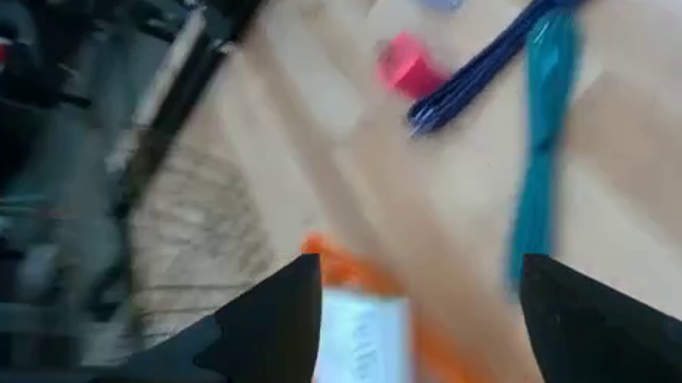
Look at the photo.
What's the camera's distance to point 665,238? In centimetres, please.
Roughly 22.2 centimetres from the viewpoint.
I need to know: is point 656,28 over 42 centimetres from the camera? Write 1 for yes and 0 for no.
0
Compute the depth of point 139,201 in camera coordinates. In centimetres, please.
The camera is 75.7 centimetres from point 139,201.
Can you tell how far point 562,176 is from the camera? In centimetres, please.
Looks like 26.9 centimetres.
Point 126,145 is how far from the camera? In centimetres, please.
85.2 centimetres from the camera.
Depth to point 534,79, please. In centimetres, please.
28.4 centimetres or so.
depth of point 675,116
In centimetres, please.
Close to 23.2 centimetres.
Can you estimate how far point 675,116 is from point 139,201? In centimetres, please.
The distance is about 69.8 centimetres.
